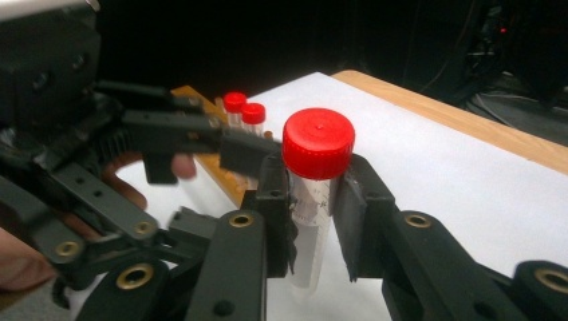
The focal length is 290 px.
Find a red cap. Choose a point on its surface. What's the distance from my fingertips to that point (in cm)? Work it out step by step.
Where the fingertips would meet: pixel (306, 177), depth ~ 11.2 cm
Red cap: pixel (318, 139), depth ~ 6.6 cm
Forward = object depth - fingertip depth = 6.6 - 11.2 = -4.6 cm
Right of the fingertips ~ -0.1 cm
Down from the fingertips ~ -1.1 cm
Distance = sqrt(forward**2 + right**2 + down**2) = sqrt((-4.6)**2 + (-0.1)**2 + (-1.1)**2) = 4.7 cm
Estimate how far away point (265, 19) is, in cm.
119.4
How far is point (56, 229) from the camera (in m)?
0.099
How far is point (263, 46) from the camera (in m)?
1.239
